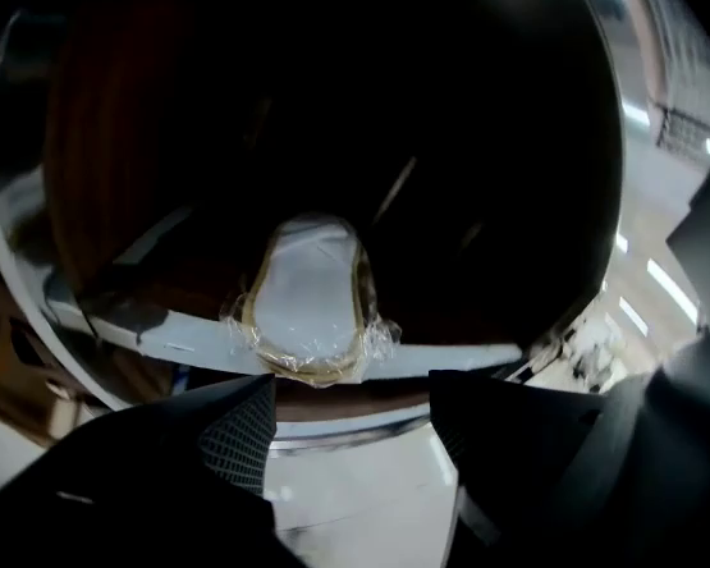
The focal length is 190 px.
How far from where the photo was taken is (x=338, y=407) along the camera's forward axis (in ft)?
1.202

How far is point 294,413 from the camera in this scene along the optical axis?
0.311m

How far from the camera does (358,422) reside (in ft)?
1.230

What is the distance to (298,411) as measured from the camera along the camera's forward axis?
0.318 m

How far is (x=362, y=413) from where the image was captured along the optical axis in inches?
14.99
